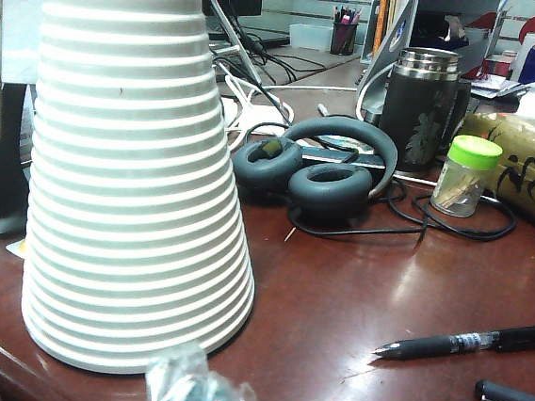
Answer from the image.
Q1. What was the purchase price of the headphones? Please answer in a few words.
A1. The photo cannot show that.

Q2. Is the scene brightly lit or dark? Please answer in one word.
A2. Bright

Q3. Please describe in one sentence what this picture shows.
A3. The picture shows a cluttered reddish-brown desk with a ribbed white cone-shaped object, a pair of dark headphones, a dark mug with a metallic rim, a small clear container with a green lid, a black pen and various cables.

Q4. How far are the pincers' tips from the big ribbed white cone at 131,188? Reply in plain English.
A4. The gap from the gripper tips to the big ribbed white cone at 131,188 is around 160 millimetres.

